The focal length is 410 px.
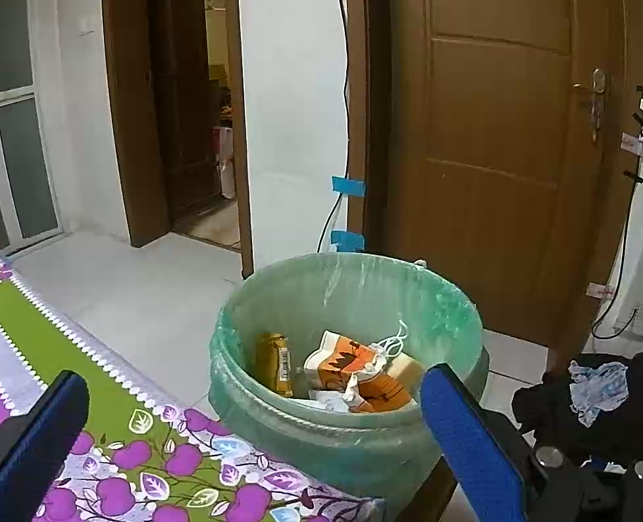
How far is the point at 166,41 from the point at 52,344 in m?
2.355

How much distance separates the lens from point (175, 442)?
196 millimetres

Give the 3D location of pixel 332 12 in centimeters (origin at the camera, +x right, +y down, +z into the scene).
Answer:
(6.6, -80.6, 114.0)

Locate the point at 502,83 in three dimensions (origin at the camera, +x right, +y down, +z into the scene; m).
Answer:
(0.649, -0.603, 1.209)

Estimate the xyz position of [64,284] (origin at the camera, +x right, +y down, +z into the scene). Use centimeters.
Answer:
(-128.4, 12.1, 173.6)

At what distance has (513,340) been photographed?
58.91 inches

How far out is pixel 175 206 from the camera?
2.448 m

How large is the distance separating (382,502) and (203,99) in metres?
2.654

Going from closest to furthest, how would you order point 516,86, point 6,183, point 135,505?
point 135,505 → point 516,86 → point 6,183

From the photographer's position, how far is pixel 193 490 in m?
0.170

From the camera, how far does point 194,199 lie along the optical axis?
2583 millimetres

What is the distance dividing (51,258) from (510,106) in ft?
7.953

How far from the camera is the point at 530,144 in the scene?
1237 millimetres

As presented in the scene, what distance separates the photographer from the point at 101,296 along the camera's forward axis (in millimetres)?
1663

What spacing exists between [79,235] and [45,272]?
541 mm

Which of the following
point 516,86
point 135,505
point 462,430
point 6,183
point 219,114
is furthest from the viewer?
point 219,114

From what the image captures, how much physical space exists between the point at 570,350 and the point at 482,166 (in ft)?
2.298

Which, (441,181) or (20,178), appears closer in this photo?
(441,181)

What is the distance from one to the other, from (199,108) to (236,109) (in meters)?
1.161

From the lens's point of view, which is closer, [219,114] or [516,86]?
[516,86]

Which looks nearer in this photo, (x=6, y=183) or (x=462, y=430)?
(x=462, y=430)

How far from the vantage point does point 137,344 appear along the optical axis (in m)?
1.393

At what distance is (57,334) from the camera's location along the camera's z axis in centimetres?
27.2
